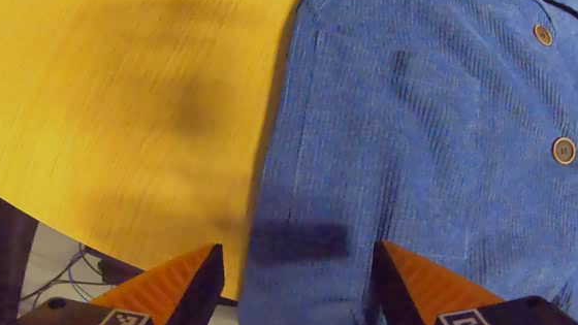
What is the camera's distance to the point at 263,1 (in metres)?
0.204

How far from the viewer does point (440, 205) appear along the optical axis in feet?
0.564

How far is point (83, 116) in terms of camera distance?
0.196m

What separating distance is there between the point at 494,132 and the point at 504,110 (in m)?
0.021

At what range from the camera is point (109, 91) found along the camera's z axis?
0.197 metres

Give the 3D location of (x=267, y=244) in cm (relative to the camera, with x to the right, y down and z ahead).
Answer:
(-1.1, 5.0, 17.3)

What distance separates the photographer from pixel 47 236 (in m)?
0.917

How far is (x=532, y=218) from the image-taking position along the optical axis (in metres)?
0.173

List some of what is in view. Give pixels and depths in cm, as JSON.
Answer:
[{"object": "yellow wooden table", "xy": [122, 56], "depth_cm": 20.0}, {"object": "blue buttoned shirt", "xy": [452, 97], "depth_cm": 18.4}]

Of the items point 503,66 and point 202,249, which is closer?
point 202,249

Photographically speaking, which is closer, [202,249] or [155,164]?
[202,249]

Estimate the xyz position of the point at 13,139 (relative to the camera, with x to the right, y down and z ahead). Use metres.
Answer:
(-0.219, -0.014, 0.195)

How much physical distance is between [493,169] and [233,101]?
6.70 inches

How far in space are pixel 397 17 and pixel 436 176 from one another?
0.406ft

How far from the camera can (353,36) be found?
0.620 ft

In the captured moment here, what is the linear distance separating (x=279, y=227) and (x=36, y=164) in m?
0.185

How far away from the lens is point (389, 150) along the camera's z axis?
178 millimetres

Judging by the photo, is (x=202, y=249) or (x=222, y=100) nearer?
(x=202, y=249)
